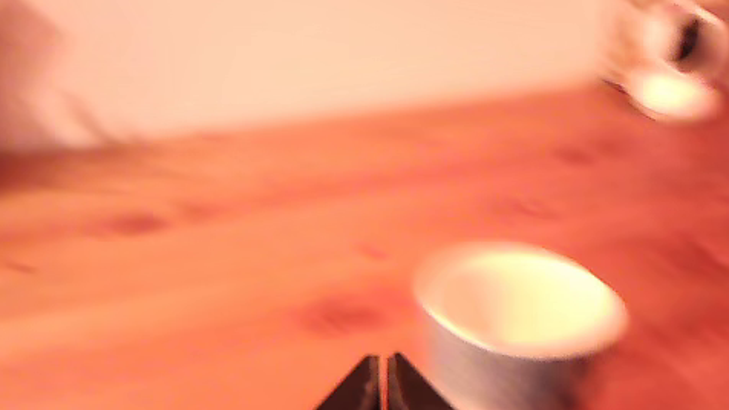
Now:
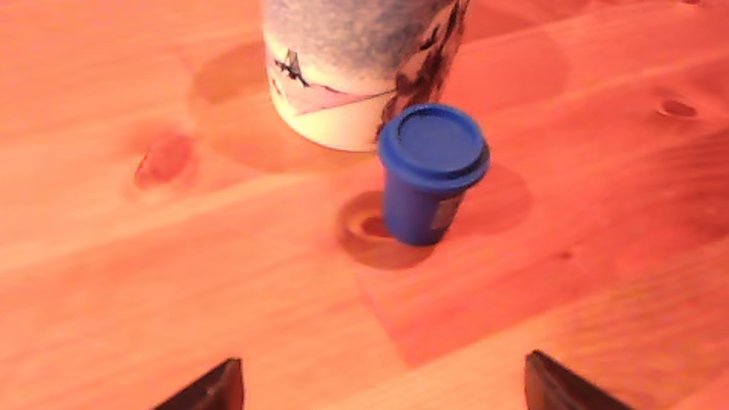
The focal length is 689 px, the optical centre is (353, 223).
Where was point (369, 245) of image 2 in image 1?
out of view
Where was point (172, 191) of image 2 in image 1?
out of view
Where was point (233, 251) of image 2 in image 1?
out of view
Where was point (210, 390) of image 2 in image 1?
on the gripper
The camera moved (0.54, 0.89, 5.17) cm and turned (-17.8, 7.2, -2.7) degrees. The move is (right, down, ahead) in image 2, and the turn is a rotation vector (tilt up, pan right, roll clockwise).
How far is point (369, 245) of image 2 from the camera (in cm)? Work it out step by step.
In image 1: out of view, so can't triangulate
Depth by eye ≈ 24.8 cm
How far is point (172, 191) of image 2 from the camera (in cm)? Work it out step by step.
In image 1: out of view, so can't triangulate
Depth by eye ≈ 25.4 cm
